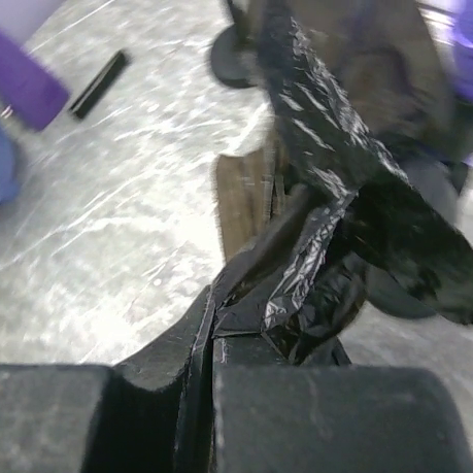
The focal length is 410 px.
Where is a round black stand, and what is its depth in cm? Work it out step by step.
Position in the image: (229, 69)
Endpoints: (210, 66), (239, 57)
Size in pixels = sqrt((239 - 210)^2 + (66 - 57)^2) = 30 px
True size: about 4.1 cm
Depth = focal length * true size / size in pixels = 410 * 4.1 / 30 = 56.0 cm
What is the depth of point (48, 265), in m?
0.535
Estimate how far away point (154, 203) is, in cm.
52.4
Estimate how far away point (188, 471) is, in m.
0.070
